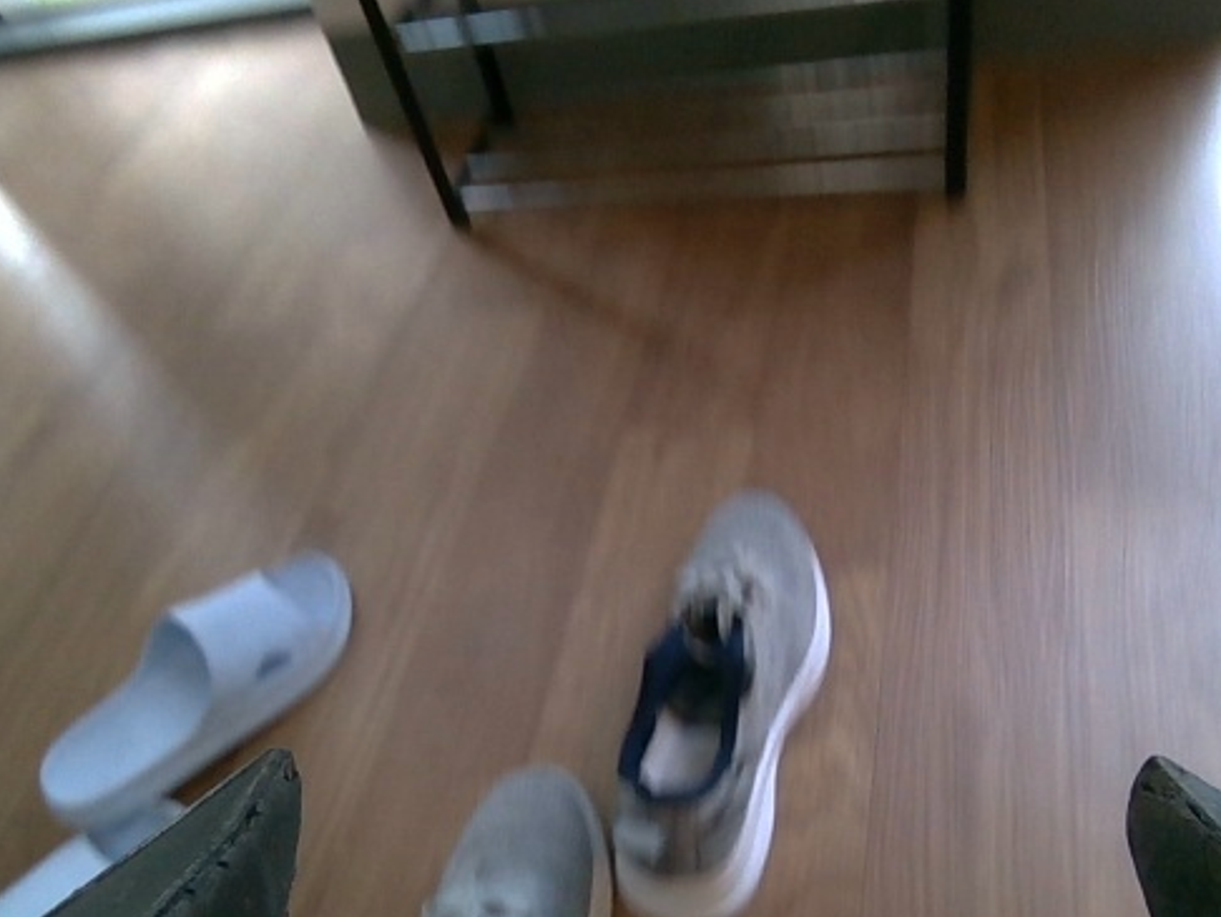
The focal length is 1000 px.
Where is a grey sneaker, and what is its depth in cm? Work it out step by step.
Pixel: (742, 654)
Endpoints: (642, 689), (786, 732)
Size in the image = sqrt((786 - 642)^2 + (732 - 689)^2) = 150 px
Actual size ≈ 8.4 cm
Depth = focal length * actual size / size in the image = 1000 * 8.4 / 150 = 56.0 cm
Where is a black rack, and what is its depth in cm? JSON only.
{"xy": [815, 131], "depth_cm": 98.6}
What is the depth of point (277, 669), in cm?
66.7
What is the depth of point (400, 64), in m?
0.991
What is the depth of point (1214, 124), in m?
0.877
